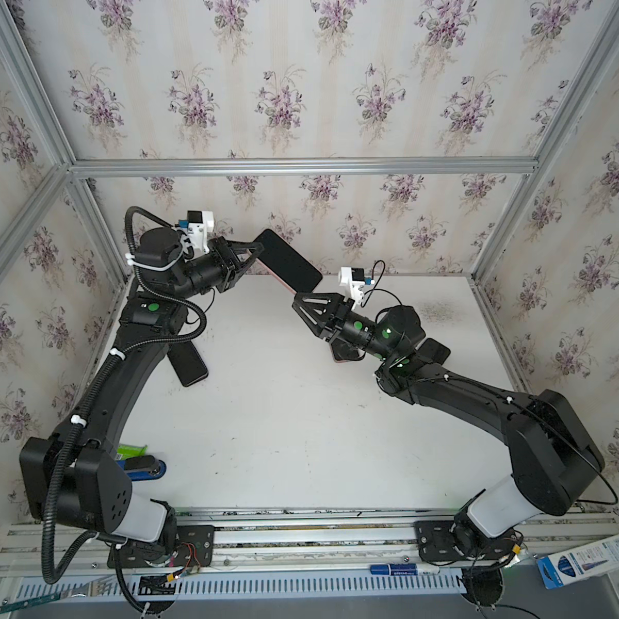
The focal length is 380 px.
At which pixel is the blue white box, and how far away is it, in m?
(562, 567), 0.713 m
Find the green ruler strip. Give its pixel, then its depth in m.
(44, 598), 0.683 m
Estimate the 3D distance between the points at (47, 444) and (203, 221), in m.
0.42
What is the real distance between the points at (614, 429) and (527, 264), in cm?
47.2
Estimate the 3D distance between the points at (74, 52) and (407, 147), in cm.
81.3
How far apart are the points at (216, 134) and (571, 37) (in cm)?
81.3
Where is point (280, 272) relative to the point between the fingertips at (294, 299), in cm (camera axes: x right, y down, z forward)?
-2.7, -5.0, -0.9
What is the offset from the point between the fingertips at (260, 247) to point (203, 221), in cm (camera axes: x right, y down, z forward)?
-10.0, -4.0, -3.3
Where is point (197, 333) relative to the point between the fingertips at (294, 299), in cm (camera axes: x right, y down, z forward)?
-14.5, 5.5, -15.6
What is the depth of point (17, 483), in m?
0.79
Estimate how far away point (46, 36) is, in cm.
81.8
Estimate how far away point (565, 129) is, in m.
0.90
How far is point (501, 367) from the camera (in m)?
1.04
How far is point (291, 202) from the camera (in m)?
1.12
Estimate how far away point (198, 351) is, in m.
1.04
